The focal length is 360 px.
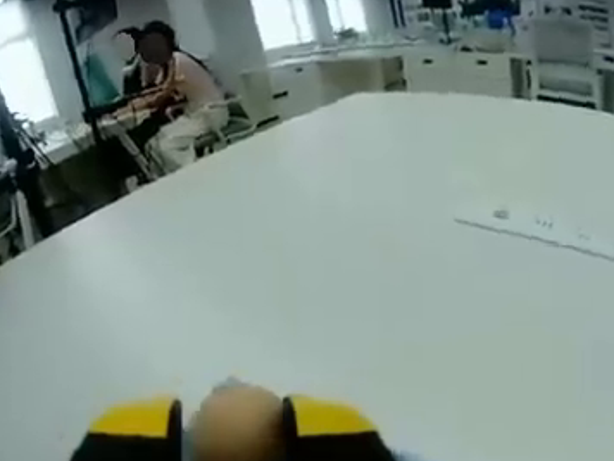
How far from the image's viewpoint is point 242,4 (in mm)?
3711

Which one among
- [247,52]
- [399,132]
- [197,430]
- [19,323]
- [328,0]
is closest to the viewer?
[197,430]

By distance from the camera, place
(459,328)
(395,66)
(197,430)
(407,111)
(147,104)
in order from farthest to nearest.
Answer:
1. (395,66)
2. (147,104)
3. (407,111)
4. (459,328)
5. (197,430)

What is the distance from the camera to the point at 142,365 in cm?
20.3

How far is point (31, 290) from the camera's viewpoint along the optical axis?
299mm

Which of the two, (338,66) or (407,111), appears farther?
(338,66)

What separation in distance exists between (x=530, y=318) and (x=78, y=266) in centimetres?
41.1

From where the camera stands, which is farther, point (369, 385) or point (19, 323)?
point (19, 323)

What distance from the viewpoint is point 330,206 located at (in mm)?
364

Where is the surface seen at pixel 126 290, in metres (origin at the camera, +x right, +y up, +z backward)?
(-0.153, -0.053, -0.281)

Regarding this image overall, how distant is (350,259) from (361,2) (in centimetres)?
719.1

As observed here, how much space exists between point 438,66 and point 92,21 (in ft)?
6.757

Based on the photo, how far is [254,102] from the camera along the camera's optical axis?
3334 mm

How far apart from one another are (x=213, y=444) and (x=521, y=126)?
0.612 m

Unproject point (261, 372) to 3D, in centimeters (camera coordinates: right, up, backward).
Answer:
(-2.3, -8.0, -19.3)

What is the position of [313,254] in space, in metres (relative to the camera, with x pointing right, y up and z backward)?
(0.005, -0.019, -0.292)

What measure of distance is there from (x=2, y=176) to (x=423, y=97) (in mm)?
848

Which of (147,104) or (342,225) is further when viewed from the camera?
(147,104)

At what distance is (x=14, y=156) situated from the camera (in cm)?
42.3

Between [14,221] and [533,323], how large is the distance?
6.765 feet

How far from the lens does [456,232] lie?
0.285 meters

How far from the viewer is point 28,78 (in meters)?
2.877

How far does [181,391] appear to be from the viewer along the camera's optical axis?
18.3 cm
